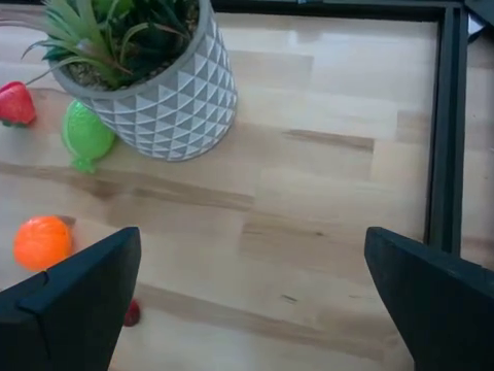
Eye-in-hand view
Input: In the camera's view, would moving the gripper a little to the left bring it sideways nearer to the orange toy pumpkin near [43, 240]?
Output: Yes.
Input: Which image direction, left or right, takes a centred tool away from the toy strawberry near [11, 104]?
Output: Right.
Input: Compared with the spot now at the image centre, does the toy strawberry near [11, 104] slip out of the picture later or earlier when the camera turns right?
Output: Earlier.
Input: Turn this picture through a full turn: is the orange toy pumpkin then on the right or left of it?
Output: Left.
